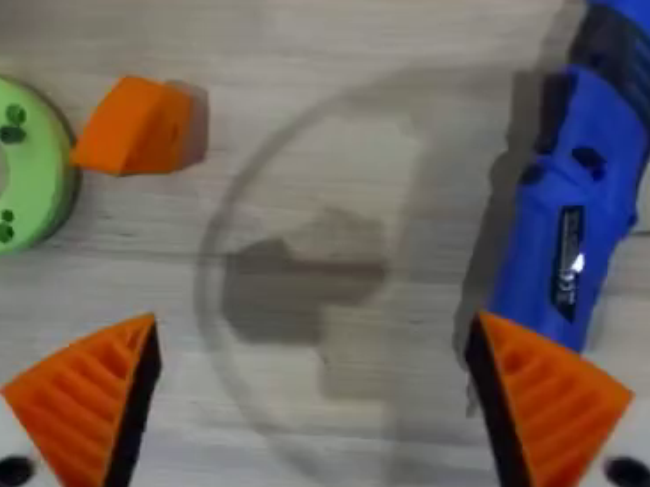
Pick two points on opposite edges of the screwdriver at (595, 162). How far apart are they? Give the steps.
True span ≈ 4.7 cm
Edges: (534, 146), (641, 175)
Span in pixels = √((641 − 534)² + (175 − 146)²) = 111 px
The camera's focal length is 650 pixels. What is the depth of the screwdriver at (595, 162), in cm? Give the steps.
Depth = focal length × true span ÷ span in pixels = 650 × 4.7 ÷ 111 = 27.5 cm
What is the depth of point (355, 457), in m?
0.357
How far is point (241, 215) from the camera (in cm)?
33.3
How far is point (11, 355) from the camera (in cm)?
35.6
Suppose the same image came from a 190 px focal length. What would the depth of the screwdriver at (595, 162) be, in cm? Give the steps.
Depth = focal length × true span ÷ span in pixels = 190 × 4.7 ÷ 111 = 8.0 cm
